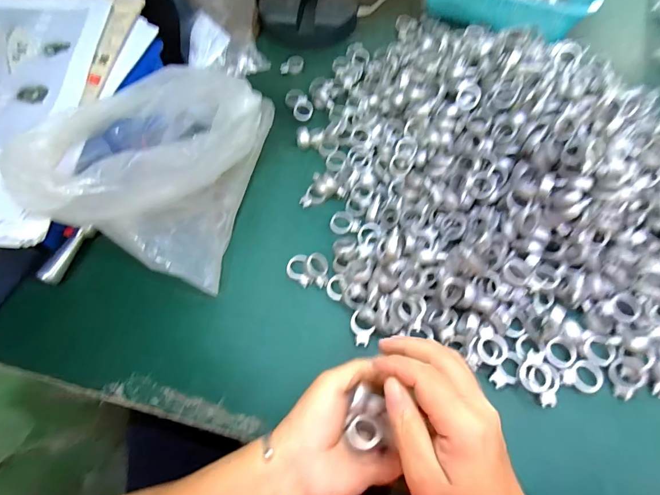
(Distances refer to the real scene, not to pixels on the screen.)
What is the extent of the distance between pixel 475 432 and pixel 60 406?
1174mm

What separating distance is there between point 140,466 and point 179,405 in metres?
0.205

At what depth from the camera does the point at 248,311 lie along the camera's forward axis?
392 millimetres

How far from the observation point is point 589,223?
0.371 m

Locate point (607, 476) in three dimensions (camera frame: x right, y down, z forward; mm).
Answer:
(229, 188, 316)

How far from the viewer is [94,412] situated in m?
1.014

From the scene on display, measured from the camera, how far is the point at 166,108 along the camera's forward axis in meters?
0.392

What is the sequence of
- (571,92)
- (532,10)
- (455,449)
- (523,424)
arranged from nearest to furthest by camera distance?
(455,449) → (523,424) → (571,92) → (532,10)

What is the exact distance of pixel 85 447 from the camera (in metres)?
1.063

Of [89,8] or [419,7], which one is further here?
[419,7]

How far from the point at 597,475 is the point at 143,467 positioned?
0.490m

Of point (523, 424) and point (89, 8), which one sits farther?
point (89, 8)

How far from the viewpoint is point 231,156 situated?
1.238ft

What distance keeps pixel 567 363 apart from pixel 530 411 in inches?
2.27

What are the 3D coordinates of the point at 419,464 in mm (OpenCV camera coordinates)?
(53, 128, 228)

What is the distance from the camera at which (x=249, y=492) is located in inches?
10.18

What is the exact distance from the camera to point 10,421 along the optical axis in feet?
3.481

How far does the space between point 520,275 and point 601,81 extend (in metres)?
0.238

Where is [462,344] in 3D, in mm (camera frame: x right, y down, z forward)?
(124, 89, 351)

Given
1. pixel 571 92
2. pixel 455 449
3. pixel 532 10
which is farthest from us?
pixel 532 10

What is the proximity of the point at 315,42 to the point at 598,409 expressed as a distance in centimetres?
60.4

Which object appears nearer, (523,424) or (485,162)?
(523,424)

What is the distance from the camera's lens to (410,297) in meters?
0.360
